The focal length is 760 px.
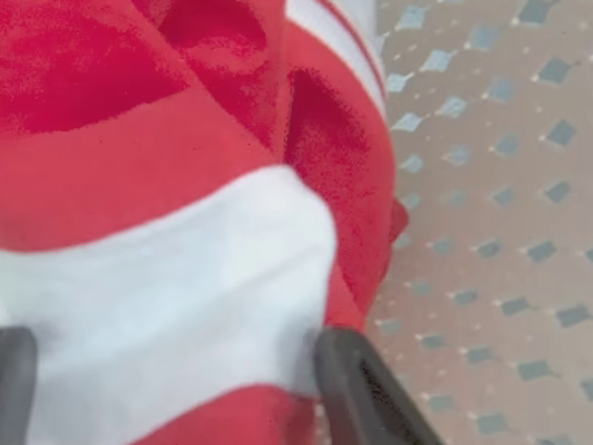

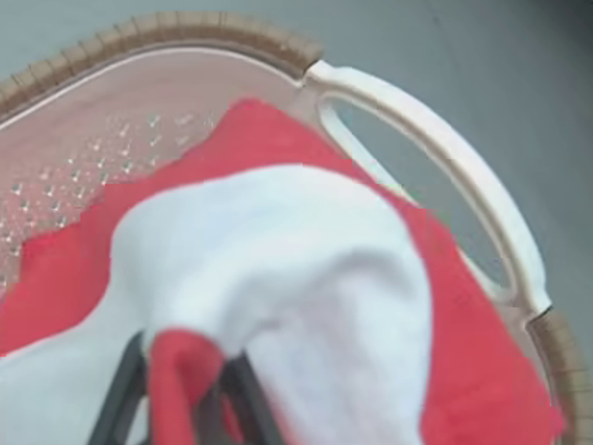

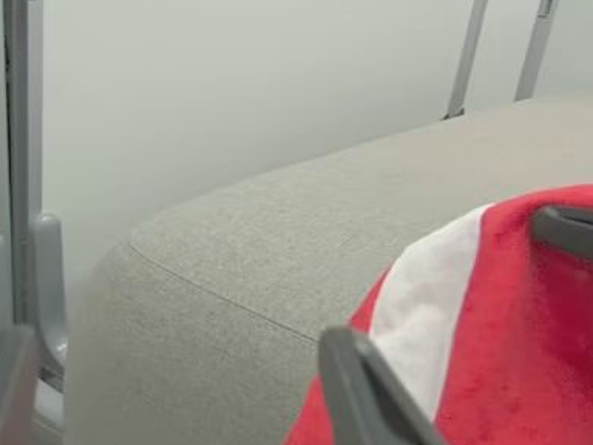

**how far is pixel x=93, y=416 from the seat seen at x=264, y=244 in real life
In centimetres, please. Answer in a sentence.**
Taking depth into account, the seat seen at x=264, y=244 and pixel x=93, y=416 are 19.4 centimetres apart.

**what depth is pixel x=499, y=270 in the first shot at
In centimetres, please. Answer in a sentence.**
Pixel x=499, y=270 in the first shot lies at roughly 15.4 centimetres from the camera.

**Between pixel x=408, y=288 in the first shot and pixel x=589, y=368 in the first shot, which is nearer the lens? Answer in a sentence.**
Looking at pixel x=589, y=368 in the first shot and pixel x=408, y=288 in the first shot, the camera sits closer to pixel x=589, y=368 in the first shot.

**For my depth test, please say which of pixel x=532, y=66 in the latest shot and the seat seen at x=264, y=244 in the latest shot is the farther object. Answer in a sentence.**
As for pixel x=532, y=66 in the latest shot and the seat seen at x=264, y=244 in the latest shot, the farther away is pixel x=532, y=66 in the latest shot.

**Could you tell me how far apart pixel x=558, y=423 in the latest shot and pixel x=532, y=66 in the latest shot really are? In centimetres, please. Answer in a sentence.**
distance from pixel x=558, y=423 in the latest shot to pixel x=532, y=66 in the latest shot is roughly 147.0 centimetres

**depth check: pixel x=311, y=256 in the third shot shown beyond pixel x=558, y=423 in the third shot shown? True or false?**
True

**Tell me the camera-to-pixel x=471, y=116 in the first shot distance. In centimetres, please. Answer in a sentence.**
The camera sees pixel x=471, y=116 in the first shot at a depth of 16.6 centimetres.

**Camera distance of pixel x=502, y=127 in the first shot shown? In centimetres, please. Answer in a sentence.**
In camera coordinates, pixel x=502, y=127 in the first shot shown has a depth of 16.0 centimetres.

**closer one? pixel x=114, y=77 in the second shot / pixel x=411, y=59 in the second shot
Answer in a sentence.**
Of pixel x=114, y=77 in the second shot and pixel x=411, y=59 in the second shot, the camera is closer to pixel x=114, y=77 in the second shot.

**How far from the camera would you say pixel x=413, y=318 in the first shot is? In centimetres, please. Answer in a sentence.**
Pixel x=413, y=318 in the first shot sits 16.9 centimetres from the camera.

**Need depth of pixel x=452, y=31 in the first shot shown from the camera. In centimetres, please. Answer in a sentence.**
The distance between the lens and pixel x=452, y=31 in the first shot shown is 16.2 centimetres.

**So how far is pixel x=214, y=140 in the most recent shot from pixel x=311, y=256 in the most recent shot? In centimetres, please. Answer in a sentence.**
Pixel x=214, y=140 in the most recent shot and pixel x=311, y=256 in the most recent shot sit about 52.7 centimetres from each other.

